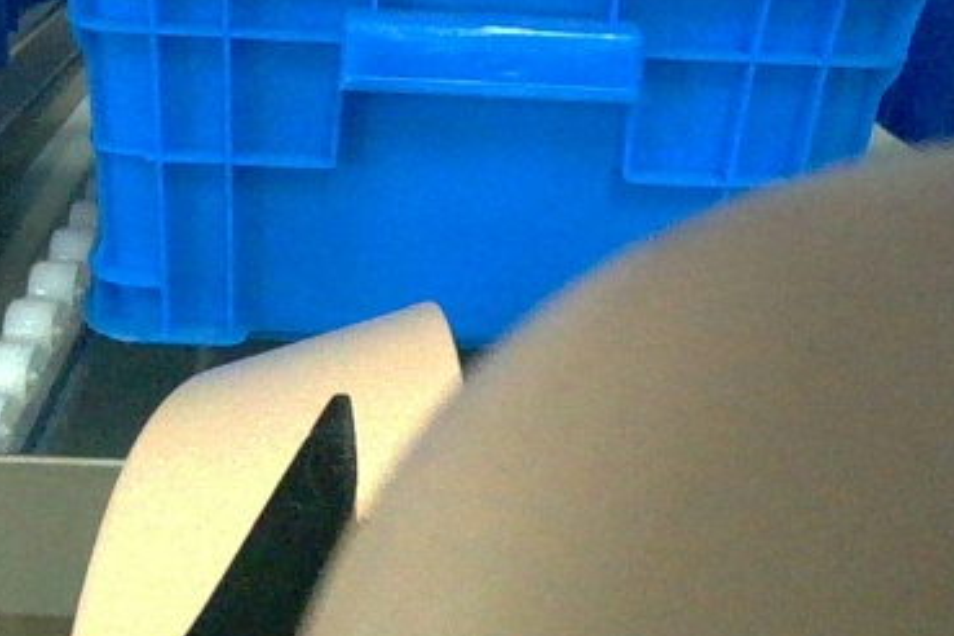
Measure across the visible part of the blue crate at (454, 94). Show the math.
Real size: about 28.6 cm
Endpoints: (93, 98), (881, 90)
Apparent size = sqrt((881 - 93)^2 + (98 - 90)^2) = 788 px
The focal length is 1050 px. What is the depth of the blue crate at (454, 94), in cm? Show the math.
Distance from the camera = focal length * real size / apparent size = 1050 * 28.6 / 788 = 38.1 cm
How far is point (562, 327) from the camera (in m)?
0.070
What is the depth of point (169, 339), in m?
0.412
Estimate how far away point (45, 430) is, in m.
0.424
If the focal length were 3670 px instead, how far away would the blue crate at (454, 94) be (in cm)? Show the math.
Distance from the camera = focal length * real size / apparent size = 3670 * 28.6 / 788 = 133.2 cm
